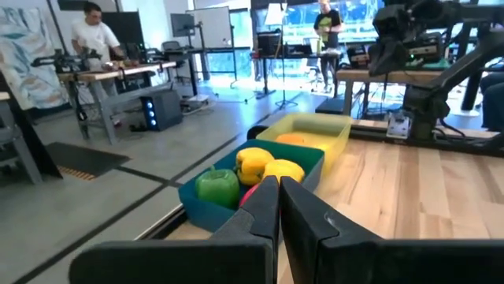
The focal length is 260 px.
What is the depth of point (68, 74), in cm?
300.5
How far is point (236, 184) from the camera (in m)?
0.429
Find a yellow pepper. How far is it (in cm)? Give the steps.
Location: (280, 168)
Endpoints: (264, 171), (303, 171)
Span in pixels = 303 - 264 = 39 px
Real span: about 7.1 cm
Depth = focal length * real span / span in pixels = 260 * 7.1 / 39 = 47.3 cm
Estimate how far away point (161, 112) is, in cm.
346.3
